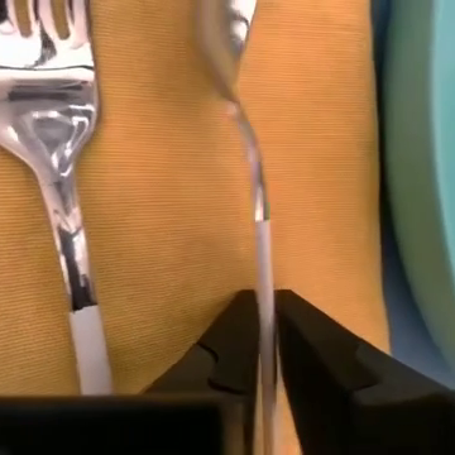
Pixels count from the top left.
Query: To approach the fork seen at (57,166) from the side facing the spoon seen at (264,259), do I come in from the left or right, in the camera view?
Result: right
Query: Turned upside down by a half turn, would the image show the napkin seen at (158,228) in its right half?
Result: yes
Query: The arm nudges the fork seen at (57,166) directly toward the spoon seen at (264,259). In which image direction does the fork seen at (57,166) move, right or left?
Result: right
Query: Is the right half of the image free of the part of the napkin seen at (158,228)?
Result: yes
